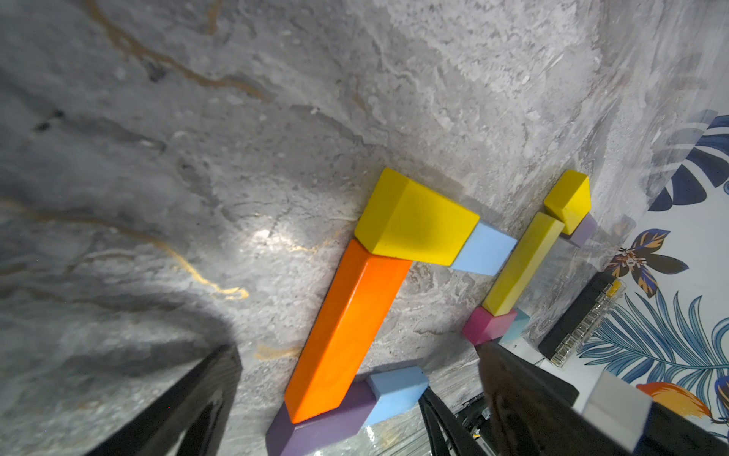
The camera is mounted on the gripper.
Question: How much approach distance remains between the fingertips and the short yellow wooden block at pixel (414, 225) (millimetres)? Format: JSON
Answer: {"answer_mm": 29}

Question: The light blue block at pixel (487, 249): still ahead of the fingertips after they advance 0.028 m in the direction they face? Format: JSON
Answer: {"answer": true}

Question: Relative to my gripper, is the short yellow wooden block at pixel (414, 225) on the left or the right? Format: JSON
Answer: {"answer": "right"}

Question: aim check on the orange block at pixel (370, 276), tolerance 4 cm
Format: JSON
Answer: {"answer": true}

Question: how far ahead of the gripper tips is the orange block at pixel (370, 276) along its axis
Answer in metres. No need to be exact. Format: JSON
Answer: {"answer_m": 0.02}

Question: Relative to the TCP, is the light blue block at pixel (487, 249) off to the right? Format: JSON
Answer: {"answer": true}

